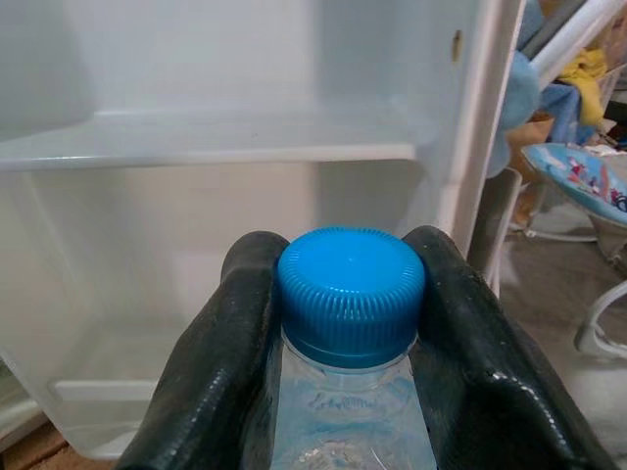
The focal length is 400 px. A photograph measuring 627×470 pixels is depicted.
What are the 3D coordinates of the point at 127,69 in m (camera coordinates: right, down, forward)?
(-0.125, -0.109, 0.270)

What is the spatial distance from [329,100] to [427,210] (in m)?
0.10

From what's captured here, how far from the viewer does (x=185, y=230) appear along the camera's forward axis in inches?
14.06

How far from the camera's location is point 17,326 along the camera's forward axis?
338mm

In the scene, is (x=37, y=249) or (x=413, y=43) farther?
(x=37, y=249)

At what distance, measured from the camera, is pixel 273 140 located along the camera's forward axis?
250 millimetres

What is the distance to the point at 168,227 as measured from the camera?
1.170 feet

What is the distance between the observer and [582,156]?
960 millimetres

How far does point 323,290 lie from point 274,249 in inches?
0.62

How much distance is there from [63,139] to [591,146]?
1141mm

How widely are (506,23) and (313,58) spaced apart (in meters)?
0.12

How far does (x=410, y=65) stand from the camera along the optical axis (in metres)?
0.25

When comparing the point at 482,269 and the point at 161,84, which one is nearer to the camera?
the point at 161,84

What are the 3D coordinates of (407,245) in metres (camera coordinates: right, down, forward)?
(0.020, 0.003, 0.086)

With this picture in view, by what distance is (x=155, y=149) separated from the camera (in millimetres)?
250

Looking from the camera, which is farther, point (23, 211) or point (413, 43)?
point (23, 211)

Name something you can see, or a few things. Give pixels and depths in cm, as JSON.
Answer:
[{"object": "cap", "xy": [351, 293], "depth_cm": 7.1}]

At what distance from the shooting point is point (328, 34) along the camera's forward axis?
0.840ft
